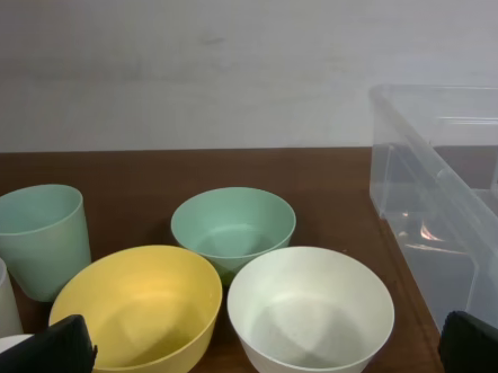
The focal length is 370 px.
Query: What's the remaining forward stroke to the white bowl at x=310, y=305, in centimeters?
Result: 17.6 cm
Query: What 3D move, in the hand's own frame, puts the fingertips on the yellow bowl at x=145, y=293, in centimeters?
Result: 10.9 cm to the left, then 14.1 cm down, then 18.3 cm forward
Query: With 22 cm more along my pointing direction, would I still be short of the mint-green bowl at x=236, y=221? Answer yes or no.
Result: yes
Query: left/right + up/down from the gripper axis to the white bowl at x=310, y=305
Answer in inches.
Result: 1.4 in to the right, then 5.8 in down
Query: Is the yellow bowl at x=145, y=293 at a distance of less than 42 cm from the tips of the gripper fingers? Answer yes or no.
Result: yes
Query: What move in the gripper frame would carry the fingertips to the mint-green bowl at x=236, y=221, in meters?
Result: 0.039 m to the left, then 0.129 m down, then 0.294 m forward
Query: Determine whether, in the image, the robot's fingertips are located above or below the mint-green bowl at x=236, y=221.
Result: below
